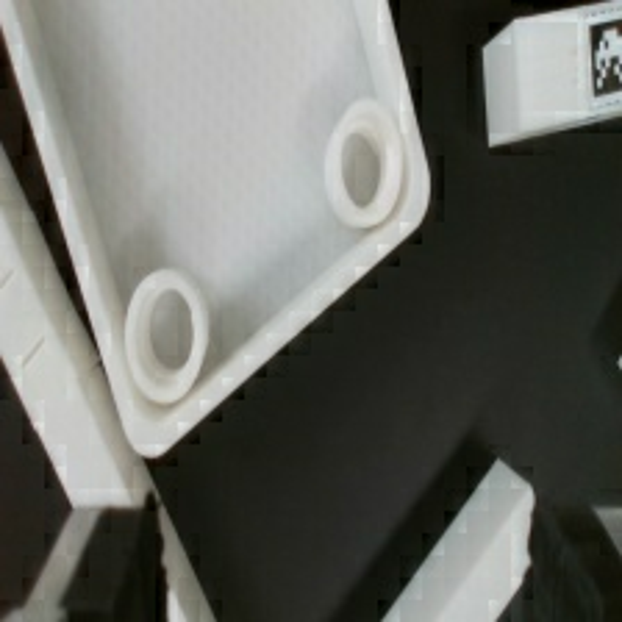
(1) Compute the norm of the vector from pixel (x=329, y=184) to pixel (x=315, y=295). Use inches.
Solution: 1.3
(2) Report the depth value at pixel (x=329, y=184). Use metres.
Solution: 0.213
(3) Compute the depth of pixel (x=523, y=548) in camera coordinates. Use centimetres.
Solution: 22.2
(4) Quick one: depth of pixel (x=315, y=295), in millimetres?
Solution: 200
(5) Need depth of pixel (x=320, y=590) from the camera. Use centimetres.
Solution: 23.4
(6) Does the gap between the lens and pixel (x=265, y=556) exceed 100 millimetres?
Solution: Yes.
